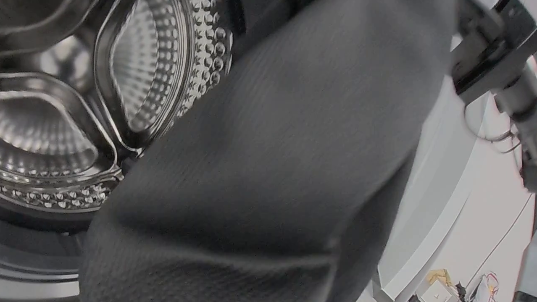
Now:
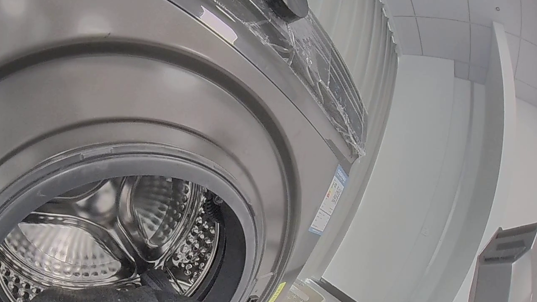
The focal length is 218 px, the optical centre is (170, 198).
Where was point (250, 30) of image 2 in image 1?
out of view
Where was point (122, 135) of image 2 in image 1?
out of view
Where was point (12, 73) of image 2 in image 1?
out of view
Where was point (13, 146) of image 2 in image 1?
out of view
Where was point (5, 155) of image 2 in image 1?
out of view
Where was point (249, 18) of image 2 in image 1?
out of view
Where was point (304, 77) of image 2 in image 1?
out of view
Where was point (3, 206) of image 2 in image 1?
moved
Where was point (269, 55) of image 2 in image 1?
out of view
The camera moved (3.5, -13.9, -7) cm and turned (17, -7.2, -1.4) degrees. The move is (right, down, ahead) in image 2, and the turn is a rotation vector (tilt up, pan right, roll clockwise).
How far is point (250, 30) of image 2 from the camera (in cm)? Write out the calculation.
Same point in image 1: out of view, so can't triangulate
Depth by eye ~ 14.3 cm
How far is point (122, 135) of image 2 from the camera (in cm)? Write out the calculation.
Same point in image 1: out of view, so can't triangulate
Depth by eye ~ 15.8 cm
